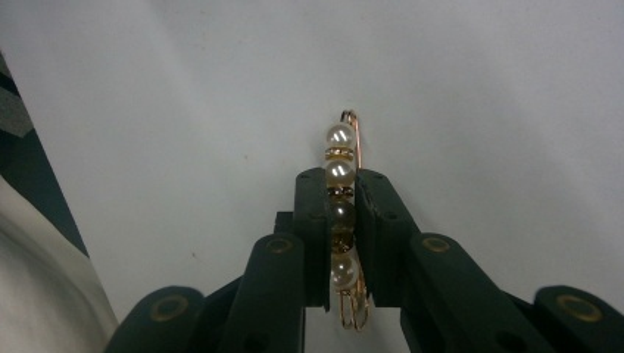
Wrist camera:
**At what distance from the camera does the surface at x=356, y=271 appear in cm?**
9.2

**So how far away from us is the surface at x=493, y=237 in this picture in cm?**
11.3

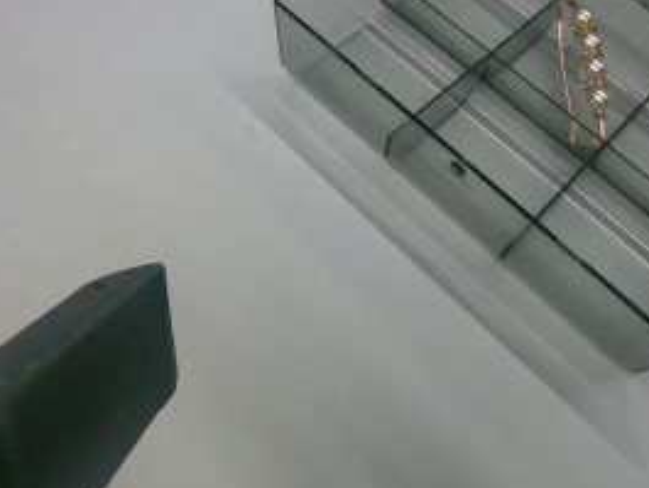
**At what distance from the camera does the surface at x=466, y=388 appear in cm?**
18.2

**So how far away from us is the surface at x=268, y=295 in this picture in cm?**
19.5

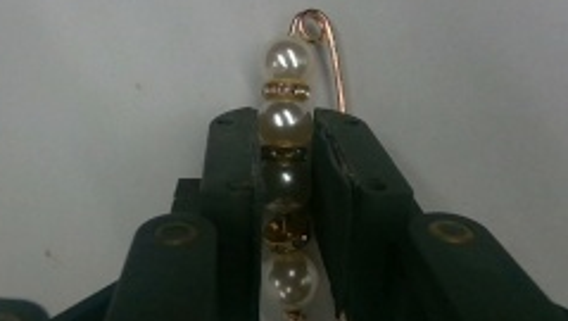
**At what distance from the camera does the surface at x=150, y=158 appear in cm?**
11.3

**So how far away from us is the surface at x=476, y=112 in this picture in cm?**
11.4

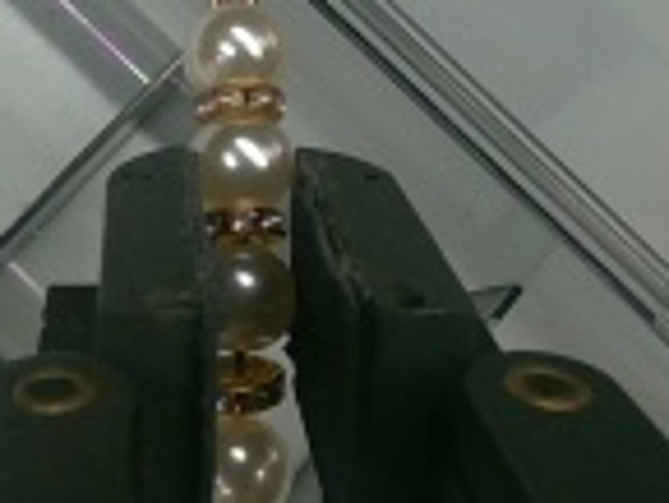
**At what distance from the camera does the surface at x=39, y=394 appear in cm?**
6.9

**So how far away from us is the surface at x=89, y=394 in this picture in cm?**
6.9

